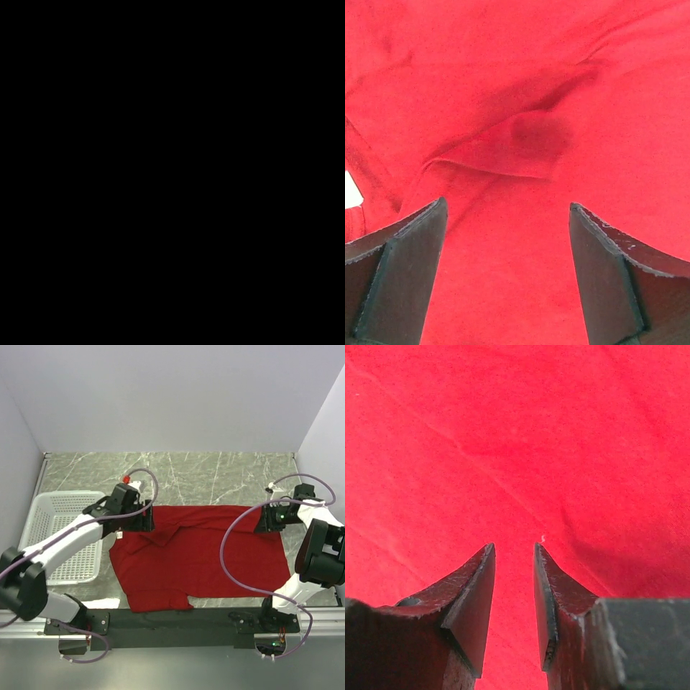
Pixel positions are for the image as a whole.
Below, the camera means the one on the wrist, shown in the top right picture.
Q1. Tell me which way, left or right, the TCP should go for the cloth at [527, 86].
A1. right

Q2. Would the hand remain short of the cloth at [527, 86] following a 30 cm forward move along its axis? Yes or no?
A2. No

